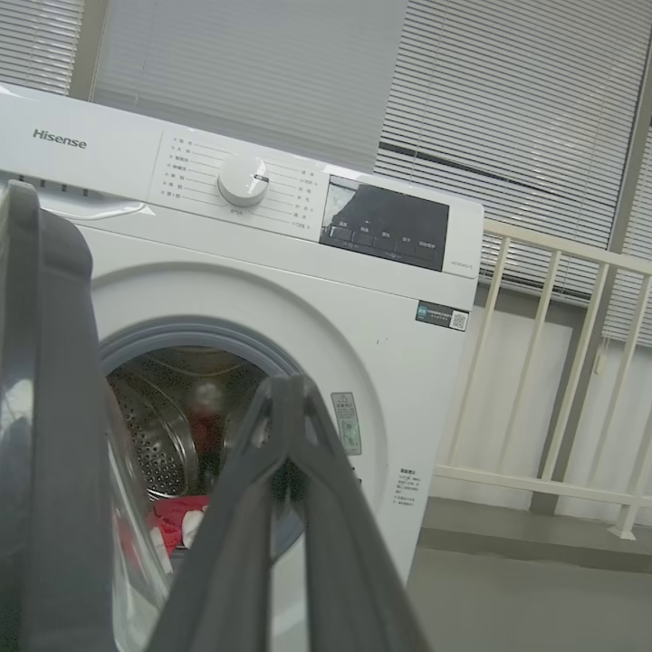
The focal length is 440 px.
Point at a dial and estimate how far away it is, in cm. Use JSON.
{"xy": [244, 175], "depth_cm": 46.8}
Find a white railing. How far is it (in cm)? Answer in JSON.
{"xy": [497, 474], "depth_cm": 164.4}
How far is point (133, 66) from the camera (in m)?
1.294
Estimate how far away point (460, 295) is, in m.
0.522
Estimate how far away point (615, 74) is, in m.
1.433
